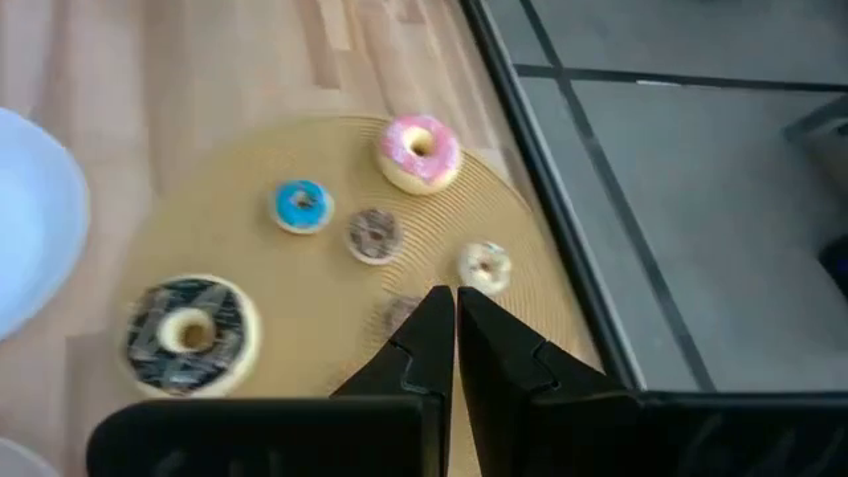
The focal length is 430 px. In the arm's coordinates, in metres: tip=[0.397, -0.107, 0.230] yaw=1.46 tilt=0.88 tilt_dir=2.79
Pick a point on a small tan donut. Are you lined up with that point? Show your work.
Small tan donut: pixel (486, 266)
Spot straight below the gripper: (346, 410)
Error right in the picture ≈ 0.112 m
Error up in the picture ≈ 0.122 m
Picture right, in the arm's axes = (cos(yaw), sin(yaw)) = (cos(1.46), sin(1.46)) = (0.111, 0.994)
Picture up, in the arm's axes = (-sin(yaw), cos(yaw)) = (-0.994, 0.111)
Move = error right × picture right + error up × picture up = 0.112 × (0.111, 0.994) + 0.122 × (-0.994, 0.111) = (-0.109, 0.125) m
Target = tip + move = (0.397, -0.107) + (-0.109, 0.125) = (0.288, 0.018) m
Distance to move = √((-0.109)² + 0.125²) = 0.166 m
Lined up (within 0.02 m)? 0.166 ≥ 0.02, so no
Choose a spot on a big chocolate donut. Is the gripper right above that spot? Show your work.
Big chocolate donut: pixel (186, 333)
Spot straight below the gripper: (346, 410)
Error right in the picture ≈ -0.112 m
Error up in the picture ≈ 0.041 m
Picture right, in the arm's axes = (cos(yaw), sin(yaw)) = (cos(1.46), sin(1.46)) = (0.111, 0.994)
Picture up, in the arm's axes = (-sin(yaw), cos(yaw)) = (-0.994, 0.111)
Move = error right × picture right + error up × picture up = -0.112 × (0.111, 0.994) + 0.041 × (-0.994, 0.111) = (-0.053, -0.107) m
Target = tip + move = (0.397, -0.107) + (-0.053, -0.107) = (0.344, -0.214) m
Distance to move = √((-0.053)² + (-0.107)²) = 0.119 m
Lined up (within 0.02 m)? 0.119 ≥ 0.02, so no
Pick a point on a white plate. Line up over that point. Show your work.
White plate: pixel (27, 217)
Spot straight below the gripper: (346, 410)
Error right in the picture ≈ -0.232 m
Error up in the picture ≈ 0.114 m
Picture right, in the arm's axes = (cos(yaw), sin(yaw)) = (cos(1.46), sin(1.46)) = (0.111, 0.994)
Picture up, in the arm's axes = (-sin(yaw), cos(yaw)) = (-0.994, 0.111)
Move = error right × picture right + error up × picture up = -0.232 × (0.111, 0.994) + 0.114 × (-0.994, 0.111) = (-0.139, -0.218) m
Target = tip + move = (0.397, -0.107) + (-0.139, -0.218) = (0.258, -0.325) m
Distance to move = √((-0.139)² + (-0.218)²) = 0.259 m
Lined up before moving (within 0.02 m)? 0.259 ≥ 0.02, so no
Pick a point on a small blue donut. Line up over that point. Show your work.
Small blue donut: pixel (301, 206)
Spot straight below the gripper: (346, 410)
Error right in the picture ≈ -0.052 m
Error up in the picture ≈ 0.152 m
Picture right, in the arm's axes = (cos(yaw), sin(yaw)) = (cos(1.46), sin(1.46)) = (0.111, 0.994)
Picture up, in the arm's axes = (-sin(yaw), cos(yaw)) = (-0.994, 0.111)
Move = error right × picture right + error up × picture up = -0.052 × (0.111, 0.994) + 0.152 × (-0.994, 0.111) = (-0.157, -0.035) m
Target = tip + move = (0.397, -0.107) + (-0.157, -0.035) = (0.240, -0.142) m
Distance to move = √((-0.157)² + (-0.035)²) = 0.161 m
Lined up before moving (within 0.02 m)? 0.161 ≥ 0.02, so no
